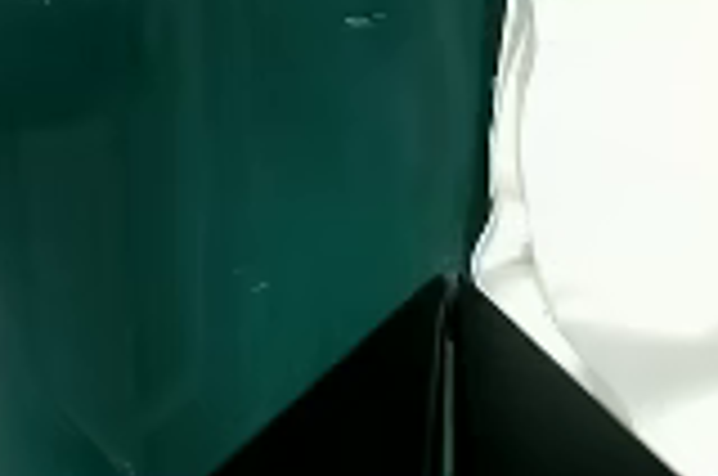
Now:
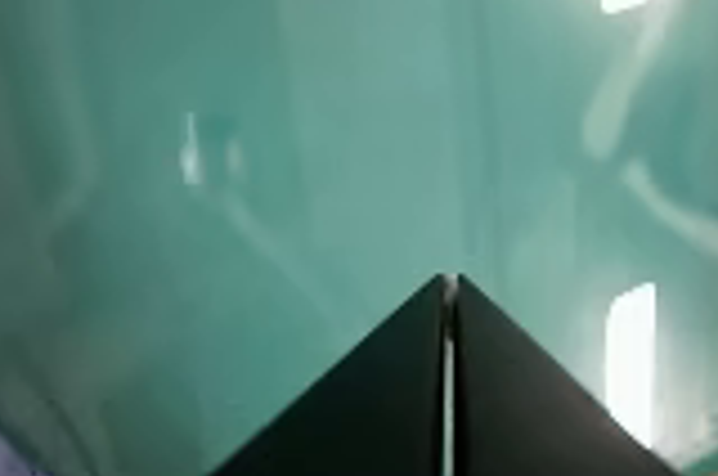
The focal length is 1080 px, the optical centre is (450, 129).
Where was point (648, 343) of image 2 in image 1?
out of view
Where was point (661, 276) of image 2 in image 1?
out of view
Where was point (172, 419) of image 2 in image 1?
out of view
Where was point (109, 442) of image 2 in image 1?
out of view
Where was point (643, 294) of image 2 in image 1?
out of view
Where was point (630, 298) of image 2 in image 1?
out of view
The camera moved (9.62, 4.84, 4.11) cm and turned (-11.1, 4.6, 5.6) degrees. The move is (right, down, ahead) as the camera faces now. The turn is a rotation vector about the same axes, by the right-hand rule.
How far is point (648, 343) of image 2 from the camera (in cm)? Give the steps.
Same point in image 1: out of view, so can't triangulate
Depth ≈ 53.1 cm
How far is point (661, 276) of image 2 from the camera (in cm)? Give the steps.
Same point in image 1: out of view, so can't triangulate
Depth ≈ 51.9 cm
